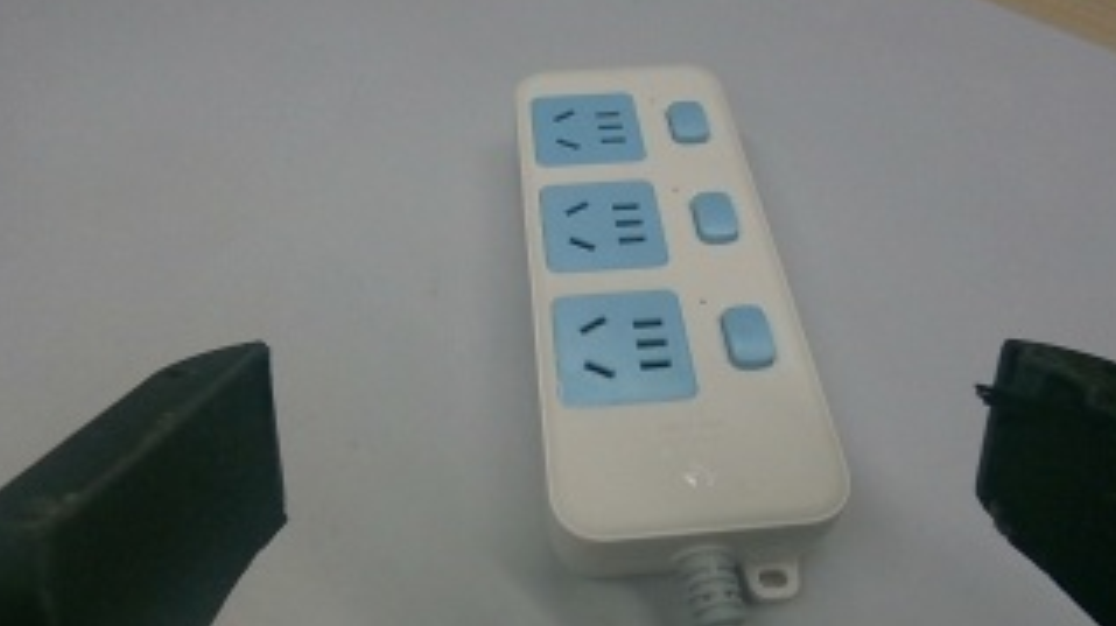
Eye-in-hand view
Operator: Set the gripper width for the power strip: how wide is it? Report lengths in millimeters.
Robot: 70
